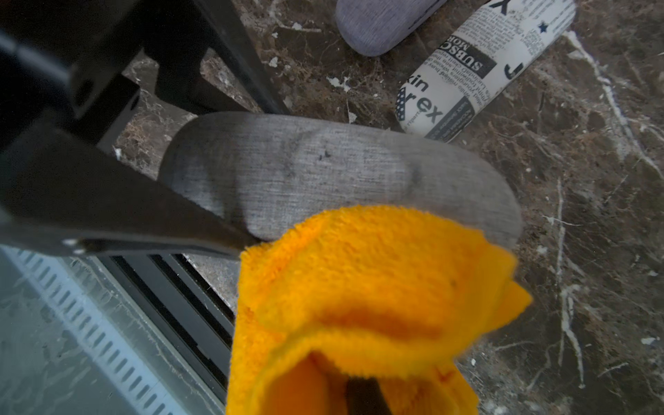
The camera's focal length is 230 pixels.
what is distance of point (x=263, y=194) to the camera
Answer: The camera is 3.6 inches from point (x=263, y=194).
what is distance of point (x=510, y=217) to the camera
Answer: The camera is 3.6 inches from point (x=510, y=217).
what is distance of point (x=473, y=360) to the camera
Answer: The camera is 8.3 inches from point (x=473, y=360).
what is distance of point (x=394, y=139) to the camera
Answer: The camera is 4.1 inches from point (x=394, y=139).
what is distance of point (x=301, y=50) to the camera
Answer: The camera is 8.9 inches from point (x=301, y=50).
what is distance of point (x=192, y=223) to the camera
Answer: The camera is 2.9 inches from point (x=192, y=223).
